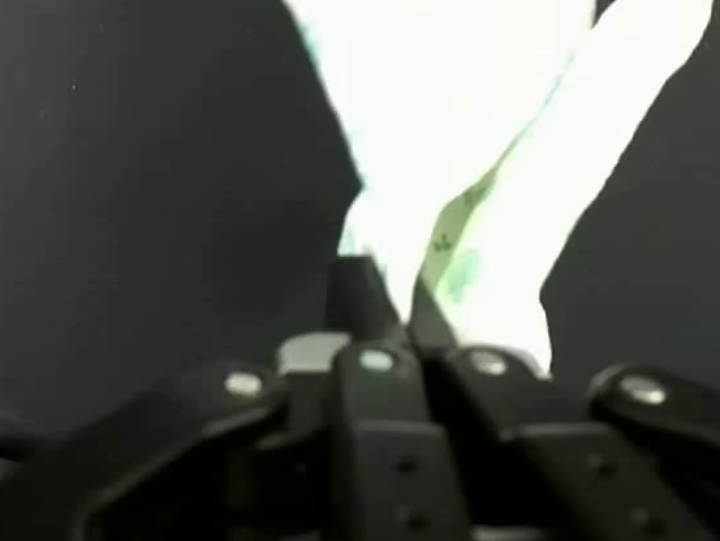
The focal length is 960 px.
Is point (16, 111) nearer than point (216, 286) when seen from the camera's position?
Yes

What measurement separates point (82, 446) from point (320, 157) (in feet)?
1.151

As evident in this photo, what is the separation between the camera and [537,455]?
0.346 feet

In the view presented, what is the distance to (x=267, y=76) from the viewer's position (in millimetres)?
423

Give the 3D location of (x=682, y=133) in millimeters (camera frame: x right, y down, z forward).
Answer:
(157, -68, 501)

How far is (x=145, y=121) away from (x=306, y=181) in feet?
0.270

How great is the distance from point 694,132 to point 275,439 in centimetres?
42.9

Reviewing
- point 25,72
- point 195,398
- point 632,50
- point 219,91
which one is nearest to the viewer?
point 195,398

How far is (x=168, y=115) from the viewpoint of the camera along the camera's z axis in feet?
1.368

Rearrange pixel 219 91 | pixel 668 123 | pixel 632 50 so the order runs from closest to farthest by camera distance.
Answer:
pixel 632 50 < pixel 219 91 < pixel 668 123

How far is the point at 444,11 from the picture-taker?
172 mm

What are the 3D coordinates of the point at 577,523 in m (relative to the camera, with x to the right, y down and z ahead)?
(0.020, 0.024, 0.096)

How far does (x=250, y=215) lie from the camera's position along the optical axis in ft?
1.474

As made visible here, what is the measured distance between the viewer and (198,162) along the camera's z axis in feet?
1.413

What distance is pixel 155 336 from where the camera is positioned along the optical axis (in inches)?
18.22

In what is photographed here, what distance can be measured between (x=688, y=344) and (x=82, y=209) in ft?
1.117

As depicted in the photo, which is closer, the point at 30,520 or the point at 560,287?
the point at 30,520

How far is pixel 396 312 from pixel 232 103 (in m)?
0.294

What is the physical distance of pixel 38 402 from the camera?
460 mm

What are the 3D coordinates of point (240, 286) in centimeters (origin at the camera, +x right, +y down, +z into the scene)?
(-5.9, 0.8, 46.4)

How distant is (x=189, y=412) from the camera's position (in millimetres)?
114

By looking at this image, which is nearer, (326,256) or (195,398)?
(195,398)
